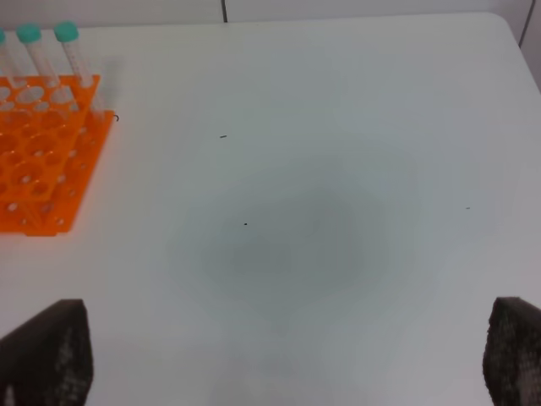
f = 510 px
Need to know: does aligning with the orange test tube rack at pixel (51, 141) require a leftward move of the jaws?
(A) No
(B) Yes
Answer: B
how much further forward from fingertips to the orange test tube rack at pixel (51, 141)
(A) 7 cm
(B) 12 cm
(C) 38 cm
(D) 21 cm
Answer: C
